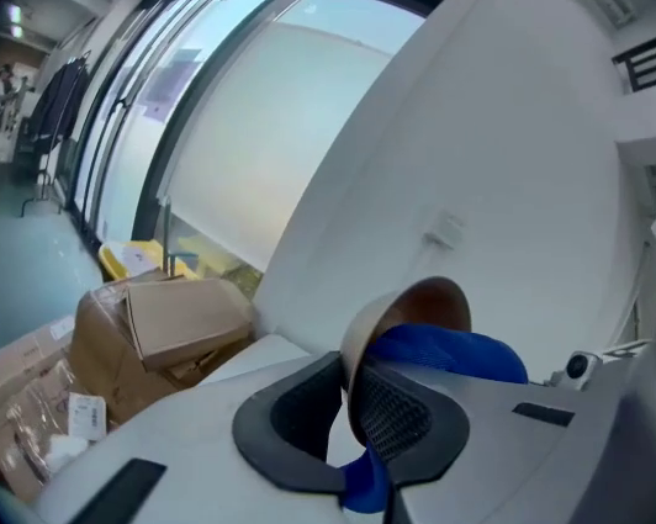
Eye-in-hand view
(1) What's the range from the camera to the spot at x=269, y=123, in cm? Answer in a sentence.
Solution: The range from the camera to the spot at x=269, y=123 is 74.9 cm.
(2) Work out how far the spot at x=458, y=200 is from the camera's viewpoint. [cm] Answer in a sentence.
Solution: The camera sees the spot at x=458, y=200 at a depth of 41.8 cm.
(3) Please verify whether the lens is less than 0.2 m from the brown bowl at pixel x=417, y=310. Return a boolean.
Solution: True
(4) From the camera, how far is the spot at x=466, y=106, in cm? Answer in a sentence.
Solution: Measured from the camera, the spot at x=466, y=106 is 35.4 cm away.
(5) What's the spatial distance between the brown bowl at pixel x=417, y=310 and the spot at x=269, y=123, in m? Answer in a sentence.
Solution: From the brown bowl at pixel x=417, y=310 to the spot at x=269, y=123 it is 0.988 m.
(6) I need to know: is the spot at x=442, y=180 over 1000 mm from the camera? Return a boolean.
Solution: False
